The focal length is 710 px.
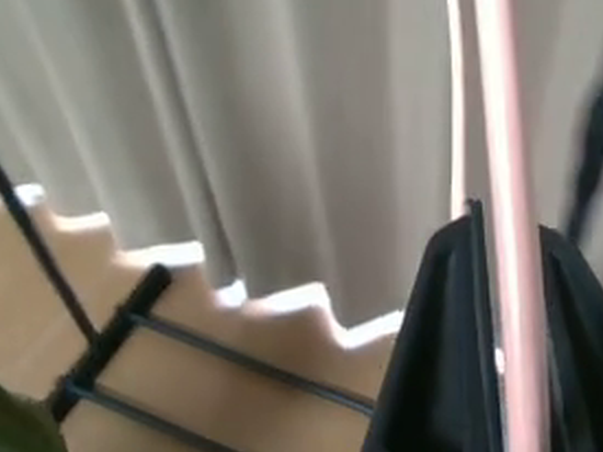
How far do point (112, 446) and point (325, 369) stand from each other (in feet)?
1.218

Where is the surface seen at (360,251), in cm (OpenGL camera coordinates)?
(9.9, -4.0, -115.0)

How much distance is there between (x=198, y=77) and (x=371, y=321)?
540 millimetres

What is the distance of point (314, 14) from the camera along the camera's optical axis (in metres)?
0.831

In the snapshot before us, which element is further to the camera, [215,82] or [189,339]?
[189,339]

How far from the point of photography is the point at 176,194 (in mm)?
1369

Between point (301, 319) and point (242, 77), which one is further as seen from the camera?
point (301, 319)

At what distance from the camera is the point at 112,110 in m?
1.218

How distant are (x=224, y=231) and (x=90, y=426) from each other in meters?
0.400

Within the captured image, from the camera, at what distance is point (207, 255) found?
4.380 ft

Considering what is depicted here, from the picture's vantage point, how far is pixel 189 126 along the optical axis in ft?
3.590

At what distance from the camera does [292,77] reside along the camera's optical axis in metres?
0.897

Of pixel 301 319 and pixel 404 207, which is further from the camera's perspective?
pixel 301 319

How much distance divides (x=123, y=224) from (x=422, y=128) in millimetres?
719

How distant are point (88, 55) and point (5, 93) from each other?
0.936 feet

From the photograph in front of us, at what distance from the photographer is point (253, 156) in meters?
1.121

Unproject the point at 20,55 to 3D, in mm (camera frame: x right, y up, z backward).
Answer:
(-433, 267, -1253)

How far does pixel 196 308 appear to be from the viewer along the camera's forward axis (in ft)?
4.588

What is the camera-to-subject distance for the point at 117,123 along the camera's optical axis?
123.7cm

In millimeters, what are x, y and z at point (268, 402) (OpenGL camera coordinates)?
(-52, -306, -1248)

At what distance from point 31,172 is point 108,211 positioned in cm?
27.4
